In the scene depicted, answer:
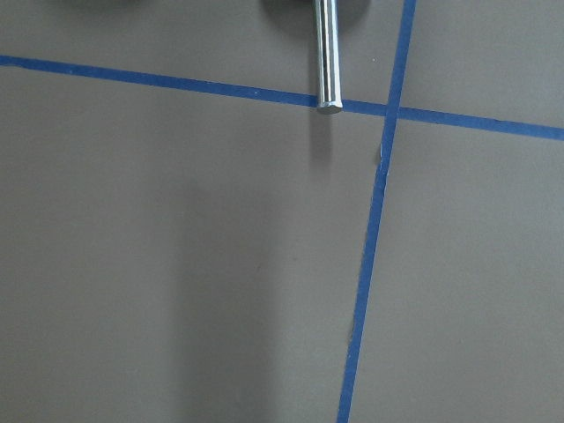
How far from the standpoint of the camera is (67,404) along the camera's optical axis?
0.381 metres

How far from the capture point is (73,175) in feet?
1.223

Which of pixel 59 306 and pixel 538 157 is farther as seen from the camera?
pixel 59 306

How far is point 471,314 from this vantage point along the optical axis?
1.162ft

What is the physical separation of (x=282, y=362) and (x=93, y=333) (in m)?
0.176

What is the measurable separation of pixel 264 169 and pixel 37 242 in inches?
8.77

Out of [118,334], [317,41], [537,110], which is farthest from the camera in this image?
[118,334]

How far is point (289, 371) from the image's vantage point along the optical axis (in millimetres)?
365

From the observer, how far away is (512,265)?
1.151 ft

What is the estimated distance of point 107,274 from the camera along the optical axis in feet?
1.227

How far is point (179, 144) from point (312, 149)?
11.9 cm

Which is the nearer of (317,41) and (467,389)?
(317,41)

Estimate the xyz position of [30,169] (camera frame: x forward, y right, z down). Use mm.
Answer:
(375, -233, -37)

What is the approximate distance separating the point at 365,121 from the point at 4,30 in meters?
0.339

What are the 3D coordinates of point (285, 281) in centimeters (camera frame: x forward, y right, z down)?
(36.3, 0.3, 6.4)

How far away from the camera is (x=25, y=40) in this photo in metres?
0.371

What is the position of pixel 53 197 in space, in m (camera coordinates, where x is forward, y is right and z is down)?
(0.375, -0.212, -0.011)

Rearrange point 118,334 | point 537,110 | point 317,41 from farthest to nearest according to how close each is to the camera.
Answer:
point 118,334 → point 537,110 → point 317,41

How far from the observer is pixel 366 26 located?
0.352 metres

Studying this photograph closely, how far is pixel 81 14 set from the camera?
0.367 meters

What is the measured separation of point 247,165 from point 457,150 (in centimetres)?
18.3

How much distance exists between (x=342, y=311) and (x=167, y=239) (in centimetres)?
16.9

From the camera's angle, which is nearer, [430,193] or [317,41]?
[317,41]
